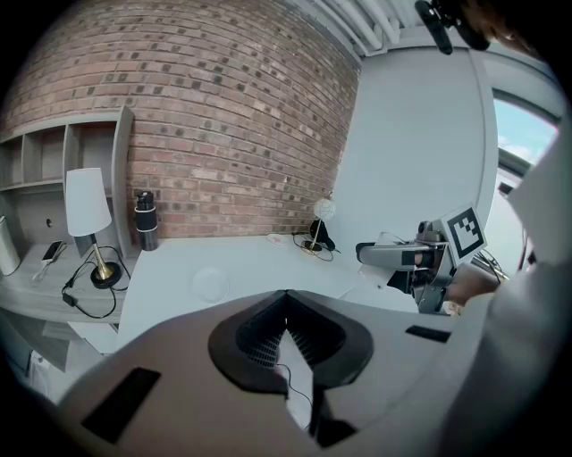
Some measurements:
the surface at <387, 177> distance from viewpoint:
82.1 centimeters
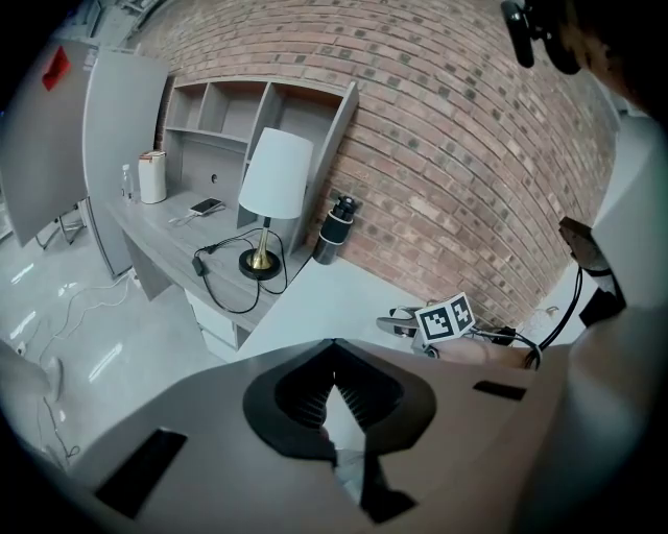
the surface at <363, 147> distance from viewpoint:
46.9 centimeters
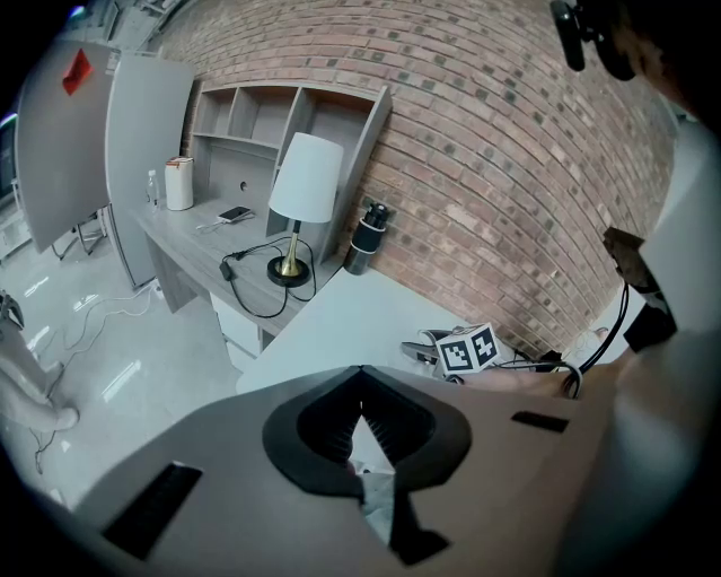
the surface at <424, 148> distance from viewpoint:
43.8 centimeters
